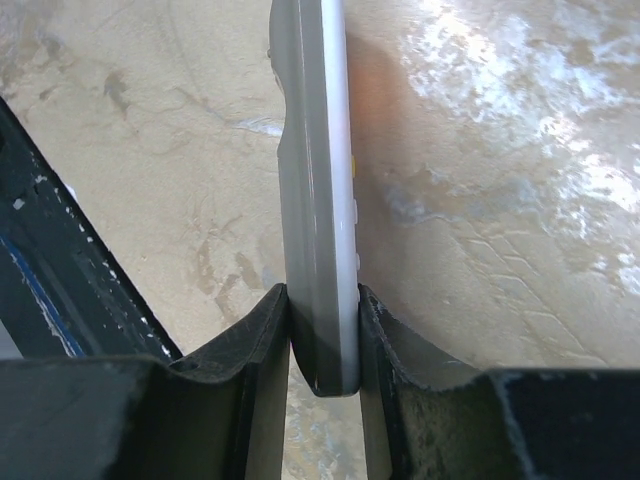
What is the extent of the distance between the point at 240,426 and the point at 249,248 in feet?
0.421

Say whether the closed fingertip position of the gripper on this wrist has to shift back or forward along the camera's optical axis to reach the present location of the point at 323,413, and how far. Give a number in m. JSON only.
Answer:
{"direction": "forward", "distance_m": 0.027}

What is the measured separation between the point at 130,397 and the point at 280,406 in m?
0.069

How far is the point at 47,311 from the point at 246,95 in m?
0.190

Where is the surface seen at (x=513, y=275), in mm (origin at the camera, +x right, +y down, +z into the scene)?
(64, 10, 136)

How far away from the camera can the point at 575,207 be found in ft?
0.412

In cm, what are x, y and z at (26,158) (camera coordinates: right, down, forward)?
(-18.4, -5.3, 23.7)

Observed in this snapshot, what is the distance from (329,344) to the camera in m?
0.112

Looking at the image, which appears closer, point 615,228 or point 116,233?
point 615,228

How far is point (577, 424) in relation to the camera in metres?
0.031

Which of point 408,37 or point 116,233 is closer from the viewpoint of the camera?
point 408,37

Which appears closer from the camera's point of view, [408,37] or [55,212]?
[408,37]

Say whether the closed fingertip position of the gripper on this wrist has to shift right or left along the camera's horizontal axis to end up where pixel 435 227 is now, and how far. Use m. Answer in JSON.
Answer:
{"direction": "right", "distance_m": 0.041}

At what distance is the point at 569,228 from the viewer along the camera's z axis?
127mm

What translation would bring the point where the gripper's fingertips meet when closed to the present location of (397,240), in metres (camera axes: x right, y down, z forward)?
(0.028, -0.020, 0.002)

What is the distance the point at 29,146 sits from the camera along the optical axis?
23.6 centimetres

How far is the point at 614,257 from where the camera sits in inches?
4.84

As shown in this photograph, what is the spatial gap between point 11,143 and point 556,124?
29.4 centimetres

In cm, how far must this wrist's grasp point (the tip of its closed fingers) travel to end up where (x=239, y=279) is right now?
5.4

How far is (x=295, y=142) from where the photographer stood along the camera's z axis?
112mm

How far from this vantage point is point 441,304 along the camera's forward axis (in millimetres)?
148

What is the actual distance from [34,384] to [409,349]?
0.068 m

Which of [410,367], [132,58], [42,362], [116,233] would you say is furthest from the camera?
[116,233]

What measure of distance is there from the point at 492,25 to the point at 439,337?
0.362 feet

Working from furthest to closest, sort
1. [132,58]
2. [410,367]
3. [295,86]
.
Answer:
[132,58], [295,86], [410,367]

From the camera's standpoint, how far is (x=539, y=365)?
13.7cm

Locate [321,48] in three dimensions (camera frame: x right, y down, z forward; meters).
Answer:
(-0.002, -0.053, 0.106)
